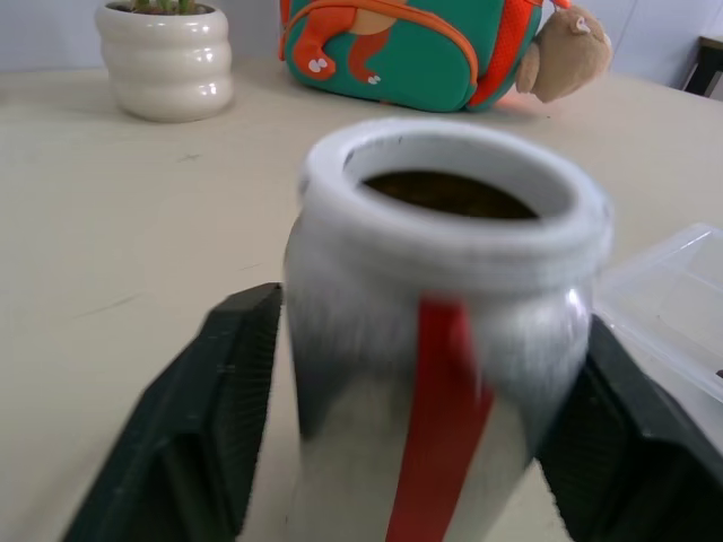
Euclidean distance the surface at (x=342, y=472) to the jar at (x=441, y=374):
2.5 centimetres
the jar at (x=441, y=374) depth (from camera):
5.8 centimetres
range to the surface at (x=538, y=425):
6.6 centimetres
the surface at (x=401, y=378)-to-surface at (x=115, y=40) depth gap:
27.8 centimetres
the surface at (x=460, y=484) depth estimate:
6.6 centimetres
